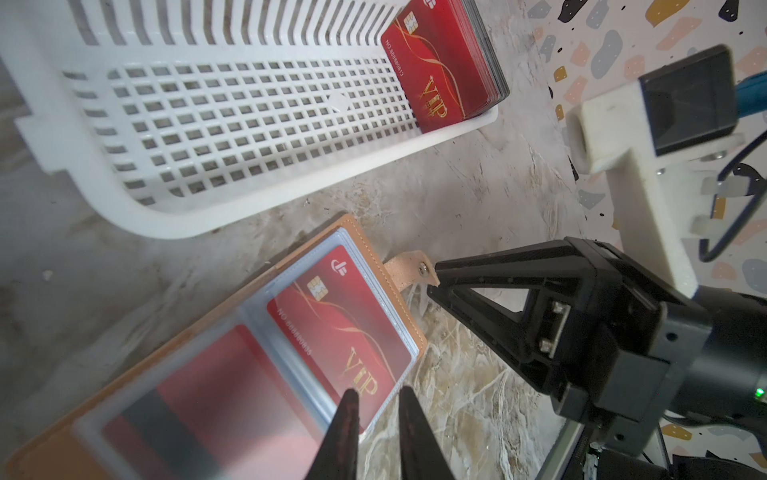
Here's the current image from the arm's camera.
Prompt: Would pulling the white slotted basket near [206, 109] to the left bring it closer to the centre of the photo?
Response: no

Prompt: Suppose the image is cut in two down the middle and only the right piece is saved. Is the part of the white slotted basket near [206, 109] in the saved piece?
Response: no

